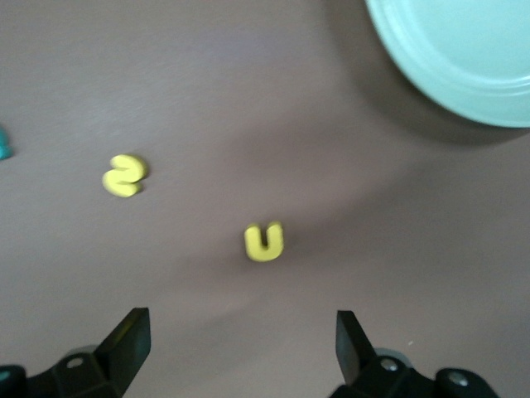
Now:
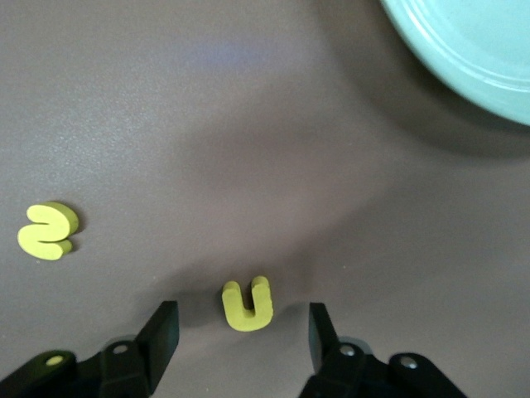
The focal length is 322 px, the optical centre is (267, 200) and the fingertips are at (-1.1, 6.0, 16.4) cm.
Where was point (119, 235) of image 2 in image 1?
[174, 182]
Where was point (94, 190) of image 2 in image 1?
[159, 147]
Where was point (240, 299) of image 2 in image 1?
[258, 236]
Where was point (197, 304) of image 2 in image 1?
[225, 238]
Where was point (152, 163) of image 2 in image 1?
[202, 132]
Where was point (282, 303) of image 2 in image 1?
[291, 243]
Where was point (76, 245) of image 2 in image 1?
[143, 187]
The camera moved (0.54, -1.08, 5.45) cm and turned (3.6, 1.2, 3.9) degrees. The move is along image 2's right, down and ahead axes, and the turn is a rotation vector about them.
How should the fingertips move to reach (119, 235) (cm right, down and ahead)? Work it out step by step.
In image 1: (174, 182)
Lens distortion: small
Corrected for the turn = (174, 182) rotated by (-3.6, -1.2, -3.9) degrees = (166, 209)
Shift in x = 166 - 119 = 47 px
Pixels from centre = 166 - 267 = -101 px
Depth = (focal length * move right - pixels from centre * move ahead) / shift = (322 * 0.54 - (-101) * 5.45) / 47 = (173.88 - (-550.45)) / 47 = 724.33 / 47 = 15.4 cm
Right of the camera = (x - centre x) * depth / focal length = (119 - 267) * 15.4 / 322 = -7.1 cm
Down from the camera = (y - centre y) * depth / focal length = (235 - 200) * 15.4 / 322 = 1.7 cm
From the fingertips = (right, down, depth) - fingertips = (-7.1, 1.7, 15.4) - (-1.1, 6.0, 16.4) = (-6.0, -4.3, -1.0) cm
Is that point where the fingertips would close? no
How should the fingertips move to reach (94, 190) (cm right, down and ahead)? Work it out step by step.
In image 1: (159, 147)
Lens distortion: small
Corrected for the turn = (159, 147) rotated by (-3.6, -1.2, -3.9) degrees = (150, 175)
Shift in x = 150 - 94 = 56 px
Pixels from centre = 150 - 267 = -117 px
Depth = (focal length * move right - pixels from centre * move ahead) / shift = (322 * 0.54 - (-117) * 5.45) / 56 = (173.88 - (-637.65)) / 56 = 811.53 / 56 = 14.5 cm
Right of the camera = (x - centre x) * depth / focal length = (94 - 267) * 14.5 / 322 = -7.8 cm
Down from the camera = (y - centre y) * depth / focal length = (190 - 200) * 14.5 / 322 = -0.5 cm
From the fingertips = (right, down, depth) - fingertips = (-7.8, -0.5, 14.5) - (-1.1, 6.0, 16.4) = (-6.7, -6.5, -1.9) cm
Is that point where the fingertips would close? no
